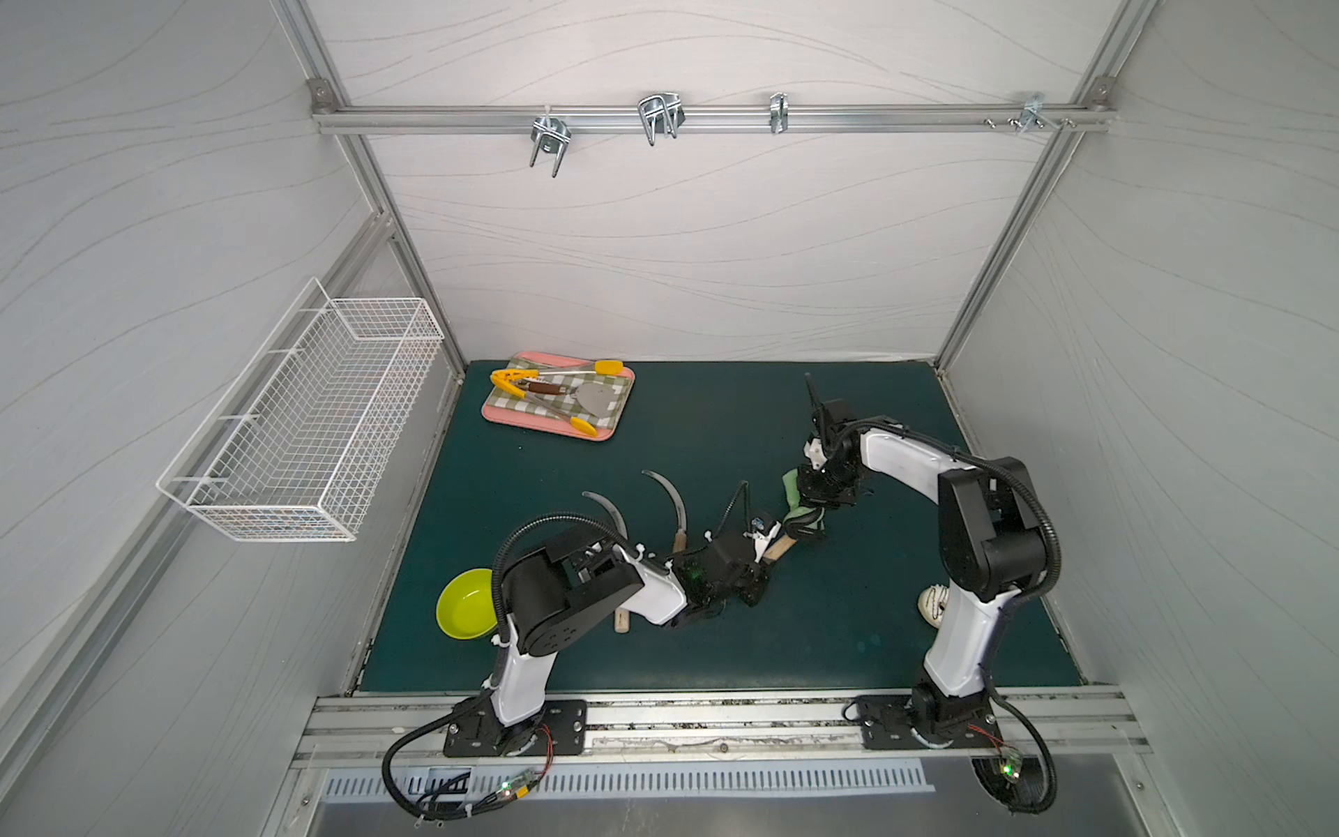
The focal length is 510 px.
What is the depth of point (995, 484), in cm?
57.3
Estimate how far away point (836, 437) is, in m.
0.756
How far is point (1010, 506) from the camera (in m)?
0.563
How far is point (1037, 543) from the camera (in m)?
0.527
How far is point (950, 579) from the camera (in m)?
0.565
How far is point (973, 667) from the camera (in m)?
0.613
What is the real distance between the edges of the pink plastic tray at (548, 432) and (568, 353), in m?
0.223
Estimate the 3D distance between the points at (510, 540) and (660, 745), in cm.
45.2
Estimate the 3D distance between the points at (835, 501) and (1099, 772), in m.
0.508
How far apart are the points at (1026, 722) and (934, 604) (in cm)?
18.6
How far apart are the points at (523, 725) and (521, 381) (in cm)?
72.9
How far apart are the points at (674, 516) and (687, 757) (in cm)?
38.3
